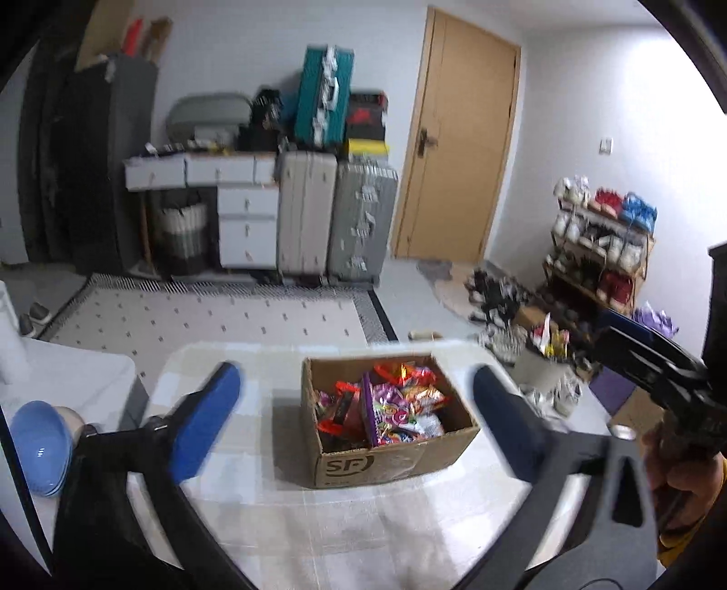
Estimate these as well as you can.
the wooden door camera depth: 2.1 metres
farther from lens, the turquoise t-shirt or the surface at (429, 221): not in this picture
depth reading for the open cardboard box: 0.3 metres
